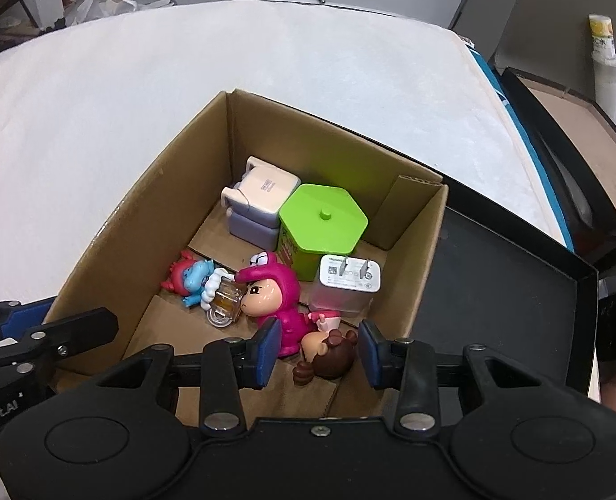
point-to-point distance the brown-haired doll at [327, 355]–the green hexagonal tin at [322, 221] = 0.082 m.
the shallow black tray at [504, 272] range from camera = 0.279 m.
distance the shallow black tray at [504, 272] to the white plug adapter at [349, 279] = 0.184 m.
